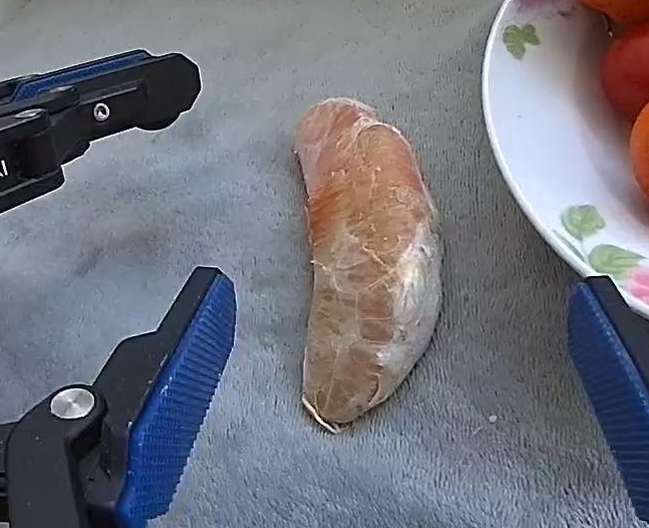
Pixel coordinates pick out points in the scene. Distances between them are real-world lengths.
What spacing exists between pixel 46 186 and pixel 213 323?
0.05 meters

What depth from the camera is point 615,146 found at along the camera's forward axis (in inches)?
6.24

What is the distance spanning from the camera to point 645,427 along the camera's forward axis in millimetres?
76

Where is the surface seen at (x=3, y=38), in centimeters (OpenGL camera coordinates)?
(-23.7, 14.8, -38.4)

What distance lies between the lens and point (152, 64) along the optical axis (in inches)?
6.85

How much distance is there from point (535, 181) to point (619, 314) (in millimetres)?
57

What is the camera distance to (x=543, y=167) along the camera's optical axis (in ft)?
0.49

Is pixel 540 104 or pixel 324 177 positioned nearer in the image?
pixel 540 104

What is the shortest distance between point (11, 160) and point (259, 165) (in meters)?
0.11

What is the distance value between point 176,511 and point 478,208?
12.6cm

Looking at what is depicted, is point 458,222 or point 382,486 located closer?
point 382,486

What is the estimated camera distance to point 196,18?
0.953 ft

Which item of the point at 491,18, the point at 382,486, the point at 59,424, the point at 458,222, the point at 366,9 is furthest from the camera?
the point at 366,9

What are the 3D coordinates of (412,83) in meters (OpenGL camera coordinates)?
(0.031, 0.064, -0.213)

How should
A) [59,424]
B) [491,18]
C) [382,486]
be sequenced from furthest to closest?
[491,18], [382,486], [59,424]

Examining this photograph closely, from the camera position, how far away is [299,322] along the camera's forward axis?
0.610 feet

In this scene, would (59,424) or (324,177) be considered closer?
(59,424)

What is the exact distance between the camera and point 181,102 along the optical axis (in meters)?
0.18

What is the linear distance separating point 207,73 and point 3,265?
0.418ft

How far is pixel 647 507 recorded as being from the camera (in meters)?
0.07

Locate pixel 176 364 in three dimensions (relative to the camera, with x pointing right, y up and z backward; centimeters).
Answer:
(-2.3, -1.6, -9.4)

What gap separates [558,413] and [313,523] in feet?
0.22

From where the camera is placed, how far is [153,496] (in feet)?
0.26
